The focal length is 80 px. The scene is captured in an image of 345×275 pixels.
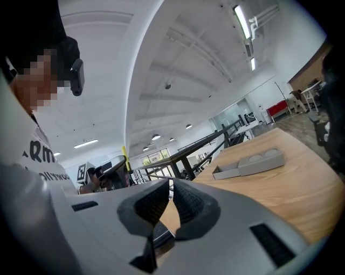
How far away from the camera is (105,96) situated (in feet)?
6.45

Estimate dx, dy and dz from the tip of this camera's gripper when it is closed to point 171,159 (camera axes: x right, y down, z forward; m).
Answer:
(0.005, 0.135, 0.607)

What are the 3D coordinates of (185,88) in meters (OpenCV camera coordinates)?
(0.646, -2.284, 3.337)

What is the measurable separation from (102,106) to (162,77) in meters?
2.28

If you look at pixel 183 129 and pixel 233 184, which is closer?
pixel 233 184

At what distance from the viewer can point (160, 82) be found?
2.55m

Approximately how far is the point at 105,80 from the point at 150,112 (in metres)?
2.53

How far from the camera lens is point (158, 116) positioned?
429.5 centimetres

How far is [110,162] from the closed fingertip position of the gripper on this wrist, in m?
0.19

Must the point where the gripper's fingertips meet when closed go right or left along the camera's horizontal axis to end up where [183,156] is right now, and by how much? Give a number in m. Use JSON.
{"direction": "right", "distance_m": 0.128}

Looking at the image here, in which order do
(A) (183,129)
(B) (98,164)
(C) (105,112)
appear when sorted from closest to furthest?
(C) (105,112) → (B) (98,164) → (A) (183,129)

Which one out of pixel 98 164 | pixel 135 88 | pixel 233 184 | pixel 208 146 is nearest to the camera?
pixel 233 184

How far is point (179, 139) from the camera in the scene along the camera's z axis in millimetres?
7393

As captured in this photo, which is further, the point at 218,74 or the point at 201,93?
the point at 201,93

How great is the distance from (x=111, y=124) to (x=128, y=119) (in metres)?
2.52

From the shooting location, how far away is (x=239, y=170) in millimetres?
331

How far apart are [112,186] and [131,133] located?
2.43 metres

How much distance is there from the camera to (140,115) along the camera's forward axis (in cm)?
380.4

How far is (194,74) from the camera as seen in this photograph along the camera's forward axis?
2.64 metres

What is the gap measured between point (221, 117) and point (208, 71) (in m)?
3.67

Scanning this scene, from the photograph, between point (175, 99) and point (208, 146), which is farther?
point (208, 146)

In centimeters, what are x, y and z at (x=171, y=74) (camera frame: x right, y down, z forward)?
(1.0, -206.9, 225.7)

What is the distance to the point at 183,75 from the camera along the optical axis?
2540 millimetres

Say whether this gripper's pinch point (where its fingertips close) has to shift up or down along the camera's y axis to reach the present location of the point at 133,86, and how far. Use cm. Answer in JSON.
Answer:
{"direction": "up", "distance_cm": 77.0}

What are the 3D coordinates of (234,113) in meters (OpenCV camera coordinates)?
(4.307, -1.751, 4.636)

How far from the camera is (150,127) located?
5.10 metres

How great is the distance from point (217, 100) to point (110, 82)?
17.756 ft
